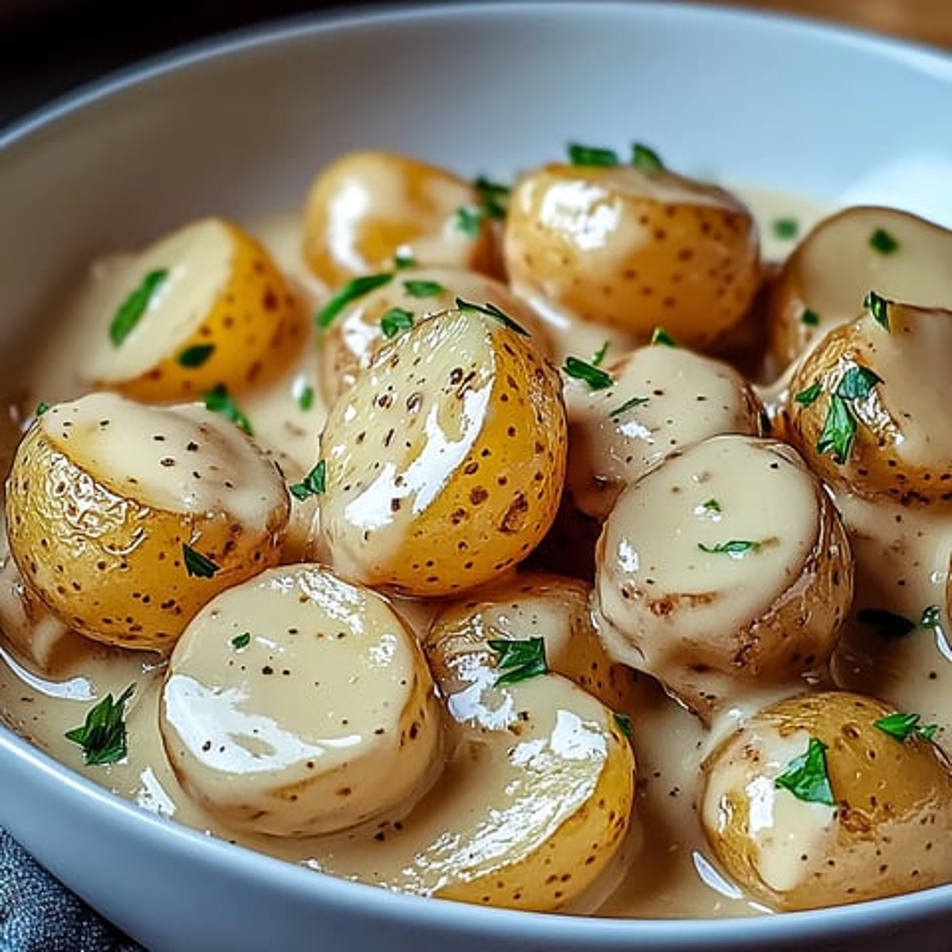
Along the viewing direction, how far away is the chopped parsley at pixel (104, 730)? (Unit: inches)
15.2 inches.
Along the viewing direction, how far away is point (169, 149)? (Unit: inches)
20.5 inches.
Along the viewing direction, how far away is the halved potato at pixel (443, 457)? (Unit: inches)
14.9 inches.
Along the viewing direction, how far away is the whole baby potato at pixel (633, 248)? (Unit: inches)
17.2 inches.
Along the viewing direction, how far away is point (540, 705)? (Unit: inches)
14.6 inches.
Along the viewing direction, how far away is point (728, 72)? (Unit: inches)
21.1 inches.
